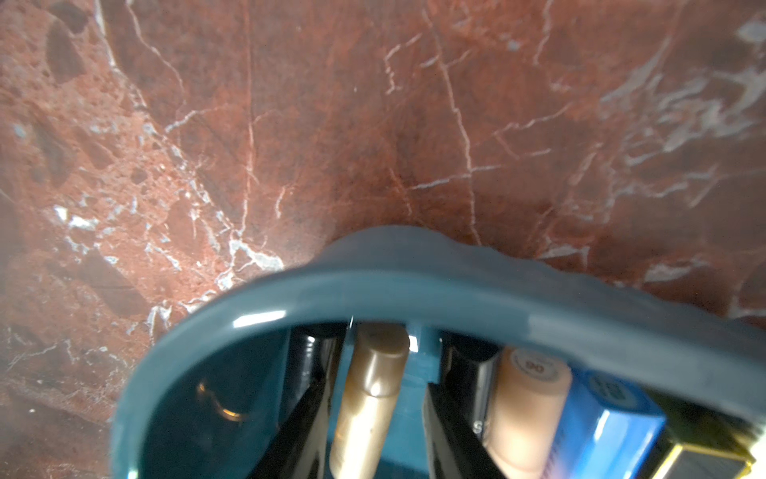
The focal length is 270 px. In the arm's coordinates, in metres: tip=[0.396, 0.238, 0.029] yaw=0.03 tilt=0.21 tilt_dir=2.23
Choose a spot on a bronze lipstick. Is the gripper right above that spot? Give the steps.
Bronze lipstick: pixel (374, 382)
Spot straight below the gripper: (375, 393)
Gap right in the picture: about -0.001 m
Gap up in the picture: about 0.006 m
Picture right, in the arm's axes = (cos(yaw), sin(yaw)) = (cos(0.03), sin(0.03)) = (1.000, 0.030)
Picture up, in the arm's axes = (-sin(yaw), cos(yaw)) = (-0.030, 1.000)
Move = gap right * picture right + gap up * picture up = -0.001 * (1.000, 0.030) + 0.006 * (-0.030, 1.000) = (-0.001, 0.006) m
Target = tip + move = (0.396, 0.238) + (-0.001, 0.006) = (0.395, 0.244) m
Distance to move = sqrt((-0.001)^2 + 0.006^2) = 0.006 m
Lined up (within 0.02 m)? 0.006 < 0.02, so yes
